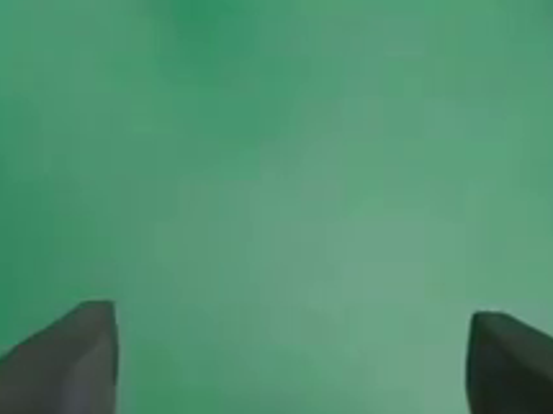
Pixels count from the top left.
the spot at pixel (294,412) depth from viewpoint: 15.4 inches.
distance from camera to the spot at pixel (302,322): 15.8 inches.
sensor-to-spot at pixel (145,353) distance: 15.7 inches.
